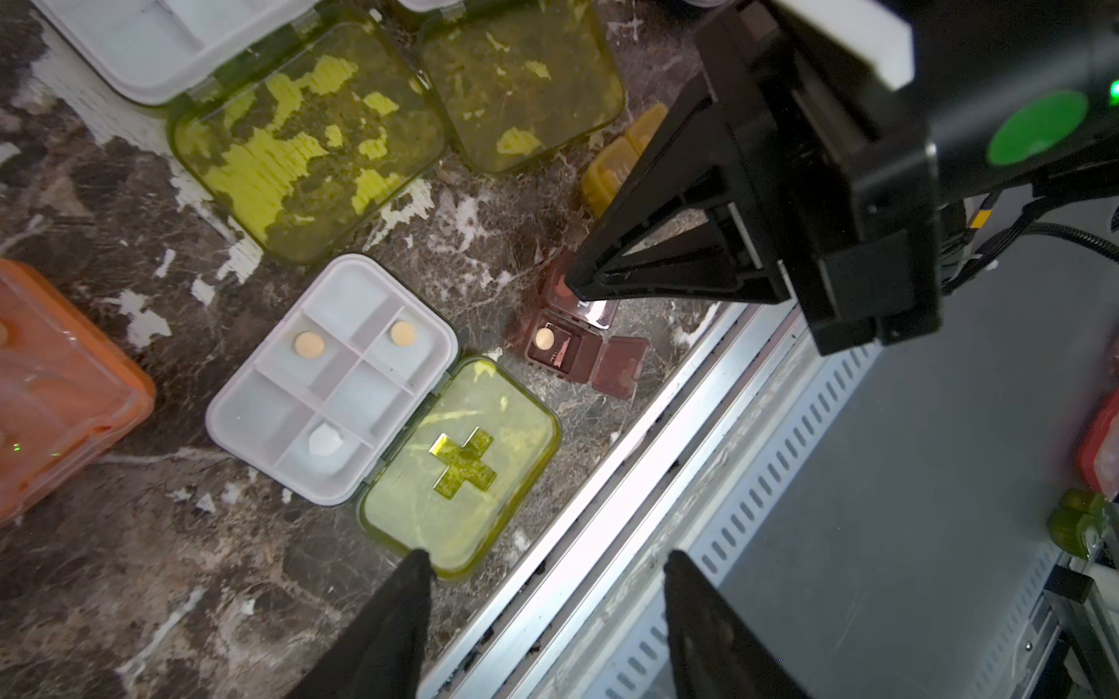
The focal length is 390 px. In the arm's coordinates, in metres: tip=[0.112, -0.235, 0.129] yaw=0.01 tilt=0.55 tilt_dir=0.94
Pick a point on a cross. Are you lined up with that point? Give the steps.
Cross: at (463, 466)
Spot straight below the gripper: (468, 441)
Error right in the picture ≈ -0.003 m
Error up in the picture ≈ -0.013 m
Picture right, in the arm's axes = (cos(yaw), sin(yaw)) = (cos(0.01), sin(0.01)) = (1.000, 0.010)
Picture up, in the arm's axes = (-sin(yaw), cos(yaw)) = (-0.010, 1.000)
Move = error right · picture right + error up · picture up = -0.003 · (1.000, 0.010) + (-0.013) · (-0.010, 1.000) = (-0.003, -0.013) m
Goal = tip + move = (0.112, -0.235) + (-0.003, -0.013) = (0.109, -0.248) m
Length of the move = √((-0.003)² + (-0.013)²) = 0.013 m
Lined up (within 0.02 m)? 0.013 < 0.02, so yes
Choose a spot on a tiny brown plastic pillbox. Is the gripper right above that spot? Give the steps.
Tiny brown plastic pillbox: at (563, 354)
Spot straight below the gripper: (468, 441)
Error right in the picture ≈ 0.046 m
Error up in the picture ≈ 0.043 m
Picture right, in the arm's axes = (cos(yaw), sin(yaw)) = (cos(0.01), sin(0.01)) = (1.000, 0.010)
Picture up, in the arm's axes = (-sin(yaw), cos(yaw)) = (-0.010, 1.000)
Move = error right · picture right + error up · picture up = 0.046 · (1.000, 0.010) + 0.043 · (-0.010, 1.000) = (0.046, 0.043) m
Goal = tip + move = (0.112, -0.235) + (0.046, 0.043) = (0.158, -0.192) m
Length of the move = √(0.046² + 0.043²) = 0.063 m
Lined up (within 0.02 m)? 0.063 ≥ 0.02, so no
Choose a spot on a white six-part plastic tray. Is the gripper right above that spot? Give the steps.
White six-part plastic tray: at (330, 379)
Spot straight below the gripper: (468, 441)
Error right in the picture ≈ -0.061 m
Error up in the picture ≈ 0.035 m
Picture right, in the arm's axes = (cos(yaw), sin(yaw)) = (cos(0.01), sin(0.01)) = (1.000, 0.010)
Picture up, in the arm's axes = (-sin(yaw), cos(yaw)) = (-0.010, 1.000)
Move = error right · picture right + error up · picture up = -0.061 · (1.000, 0.010) + 0.035 · (-0.010, 1.000) = (-0.061, 0.034) m
Goal = tip + move = (0.112, -0.235) + (-0.061, 0.034) = (0.051, -0.201) m
Length of the move = √((-0.061)² + 0.034²) = 0.070 m
Lined up (within 0.02 m)? 0.070 ≥ 0.02, so no
